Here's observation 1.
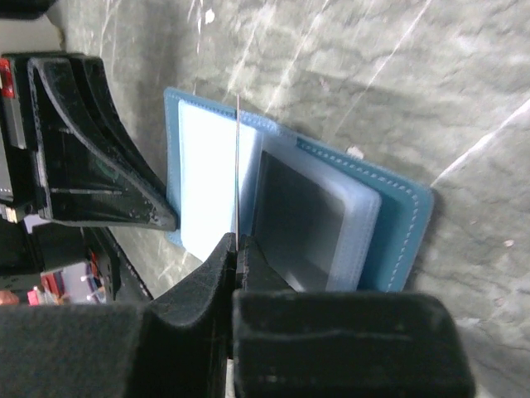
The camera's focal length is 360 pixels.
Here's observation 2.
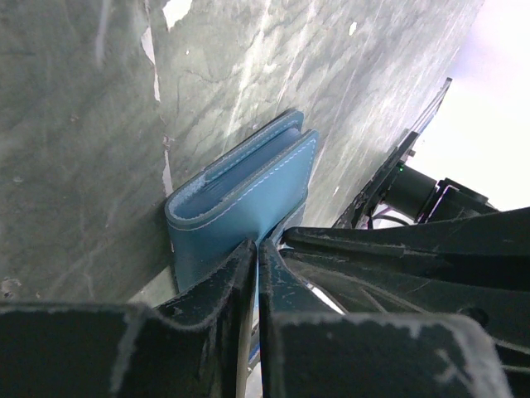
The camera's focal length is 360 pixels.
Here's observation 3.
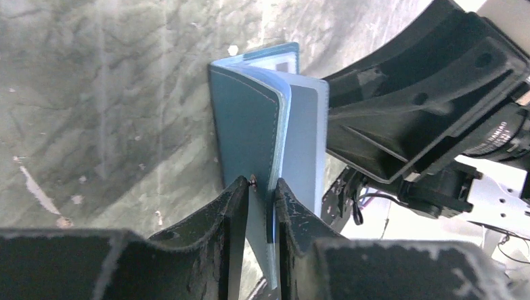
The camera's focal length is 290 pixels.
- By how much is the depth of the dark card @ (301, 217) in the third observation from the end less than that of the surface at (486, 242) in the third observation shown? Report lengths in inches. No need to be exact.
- 23 inches
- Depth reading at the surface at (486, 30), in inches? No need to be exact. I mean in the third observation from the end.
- 4 inches
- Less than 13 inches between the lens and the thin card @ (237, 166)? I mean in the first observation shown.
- yes
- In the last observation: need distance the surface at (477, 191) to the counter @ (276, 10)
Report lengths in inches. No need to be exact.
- 14 inches
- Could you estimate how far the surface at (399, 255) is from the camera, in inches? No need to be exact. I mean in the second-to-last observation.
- 6 inches
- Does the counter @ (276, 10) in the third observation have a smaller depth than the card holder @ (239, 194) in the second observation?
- no
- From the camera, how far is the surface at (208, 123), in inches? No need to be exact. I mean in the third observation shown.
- 7 inches
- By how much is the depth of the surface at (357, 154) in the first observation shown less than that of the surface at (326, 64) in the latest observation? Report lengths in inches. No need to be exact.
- 6 inches
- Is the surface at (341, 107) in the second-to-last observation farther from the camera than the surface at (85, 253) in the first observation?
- no
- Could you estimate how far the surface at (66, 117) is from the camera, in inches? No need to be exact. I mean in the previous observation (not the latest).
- 3 inches
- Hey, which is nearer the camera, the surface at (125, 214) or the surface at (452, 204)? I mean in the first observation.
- the surface at (452, 204)
